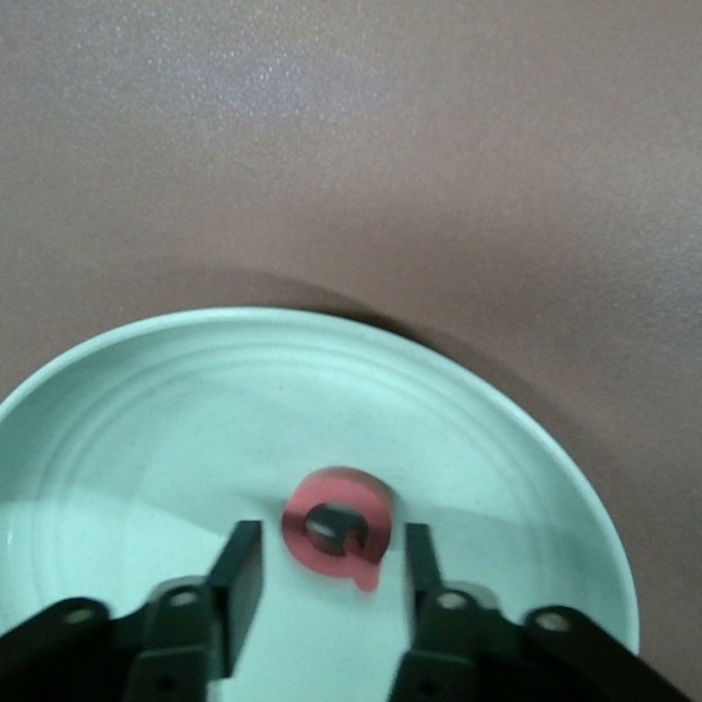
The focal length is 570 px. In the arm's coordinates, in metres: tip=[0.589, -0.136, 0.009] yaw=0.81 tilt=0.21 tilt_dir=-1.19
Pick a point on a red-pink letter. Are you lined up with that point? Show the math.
Red-pink letter: pixel (338, 524)
Going straight down, the gripper lands at: (332, 566)
Offset right in the image ~ 0.002 m
Offset up in the image ~ 0.011 m
Image right, in the arm's axes = (cos(yaw), sin(yaw)) = (cos(0.81), sin(0.81)) = (0.689, 0.724)
Image up, in the arm's axes = (-sin(yaw), cos(yaw)) = (-0.724, 0.689)
Move = offset right * image right + offset up * image up = 0.002 * (0.689, 0.724) + 0.011 * (-0.724, 0.689) = (-0.007, 0.009) m
New position = tip + move = (0.589, -0.136) + (-0.007, 0.009) = (0.582, -0.127) m
Length of the move = sqrt((-0.007)**2 + 0.009**2) = 0.011 m
Lined up (within 0.02 m)? 0.011 < 0.02, so yes
